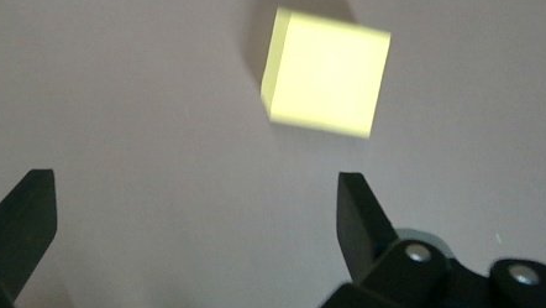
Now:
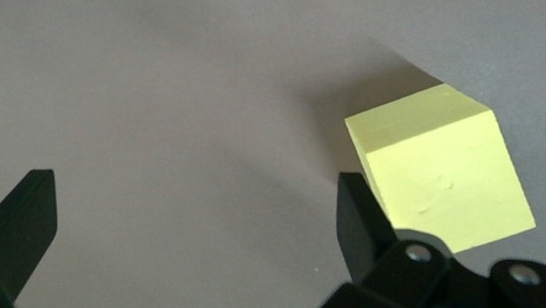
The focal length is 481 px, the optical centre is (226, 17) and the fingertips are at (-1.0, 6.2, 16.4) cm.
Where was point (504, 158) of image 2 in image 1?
[376, 85]
